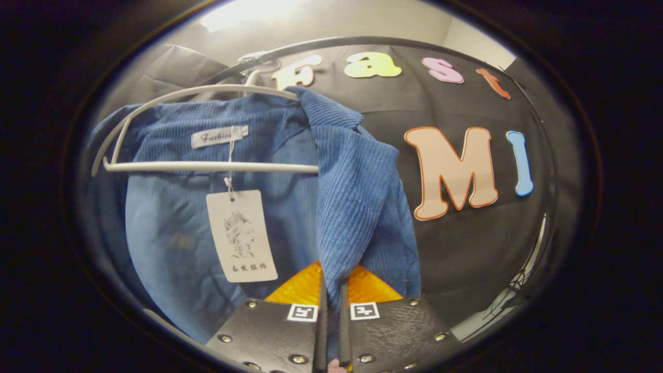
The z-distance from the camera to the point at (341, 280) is 0.10 meters.
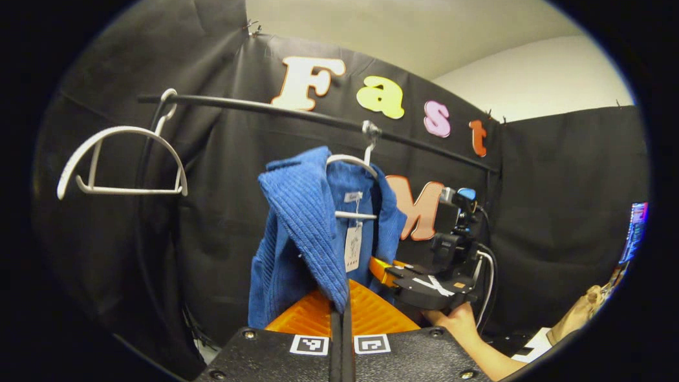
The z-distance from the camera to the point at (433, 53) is 1.57 meters.
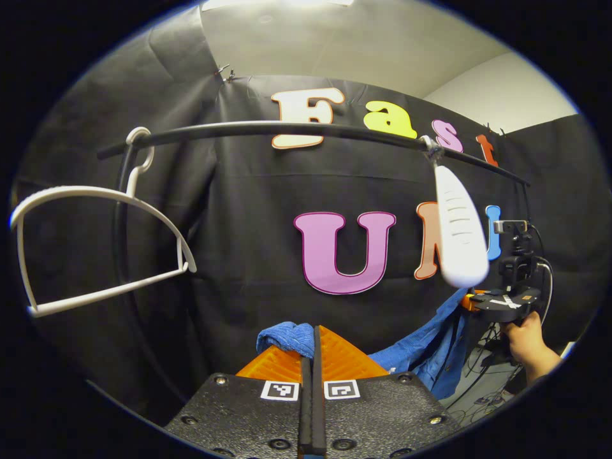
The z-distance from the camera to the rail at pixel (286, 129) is 0.18 meters.
